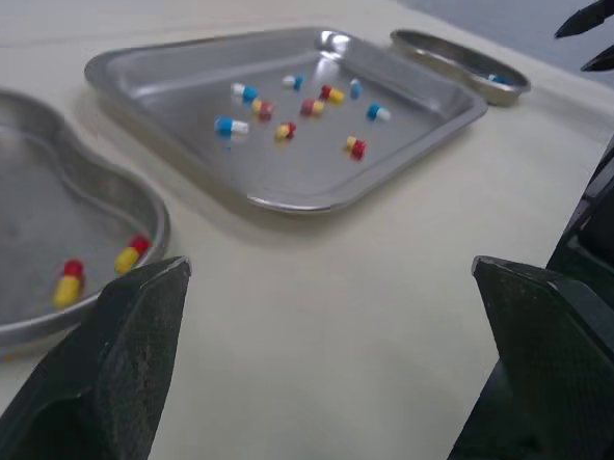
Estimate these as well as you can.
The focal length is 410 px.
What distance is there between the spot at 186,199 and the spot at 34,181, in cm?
About 6.9 cm apart.
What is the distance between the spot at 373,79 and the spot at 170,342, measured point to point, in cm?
Approximately 39.7 cm.
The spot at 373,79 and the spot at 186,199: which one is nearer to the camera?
Going with the spot at 186,199.
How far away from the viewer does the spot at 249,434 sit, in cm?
It's about 13.5 cm away.
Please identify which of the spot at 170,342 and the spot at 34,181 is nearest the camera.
The spot at 170,342.
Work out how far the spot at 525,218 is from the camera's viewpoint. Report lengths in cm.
28.5 cm from the camera.
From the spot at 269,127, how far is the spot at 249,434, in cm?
I get 21.7 cm.
